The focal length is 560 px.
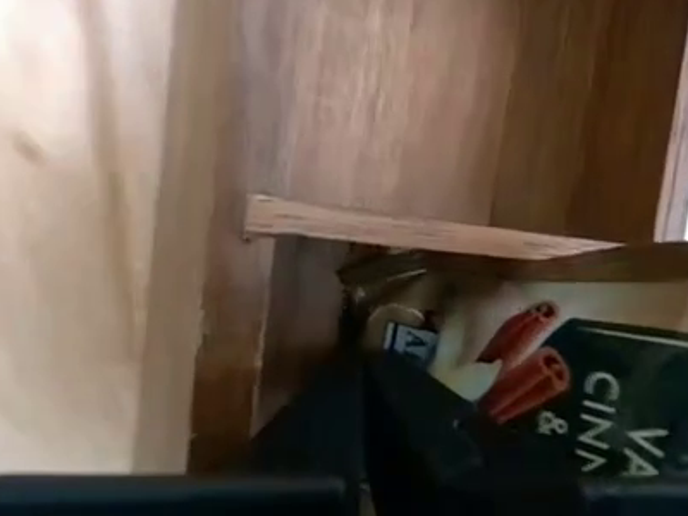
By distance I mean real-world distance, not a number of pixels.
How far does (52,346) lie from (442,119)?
0.318 ft

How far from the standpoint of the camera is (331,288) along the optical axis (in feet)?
0.401

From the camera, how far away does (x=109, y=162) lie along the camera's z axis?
0.101 meters

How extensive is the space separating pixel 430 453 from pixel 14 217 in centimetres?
8.1

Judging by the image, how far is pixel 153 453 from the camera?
0.111 m

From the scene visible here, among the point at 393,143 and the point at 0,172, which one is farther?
the point at 393,143

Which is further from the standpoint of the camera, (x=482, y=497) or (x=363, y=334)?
(x=363, y=334)

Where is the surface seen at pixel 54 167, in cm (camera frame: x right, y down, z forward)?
(-5.3, -1.6, 9.7)

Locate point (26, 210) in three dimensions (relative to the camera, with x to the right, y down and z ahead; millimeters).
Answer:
(-57, -9, 96)

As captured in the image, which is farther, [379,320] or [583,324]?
[379,320]

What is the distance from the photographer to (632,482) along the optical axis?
0.121 feet

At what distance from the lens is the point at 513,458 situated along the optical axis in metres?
0.063

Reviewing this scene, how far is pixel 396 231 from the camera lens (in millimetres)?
99

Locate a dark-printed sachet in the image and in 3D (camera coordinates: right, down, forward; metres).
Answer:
(611, 384), at (0.040, 0.019, 0.086)

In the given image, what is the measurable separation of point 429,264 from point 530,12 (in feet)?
0.236

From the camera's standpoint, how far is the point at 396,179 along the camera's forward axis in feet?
0.419

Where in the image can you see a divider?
(439, 229)

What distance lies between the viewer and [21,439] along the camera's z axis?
0.332 ft

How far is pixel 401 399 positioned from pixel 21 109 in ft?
0.265
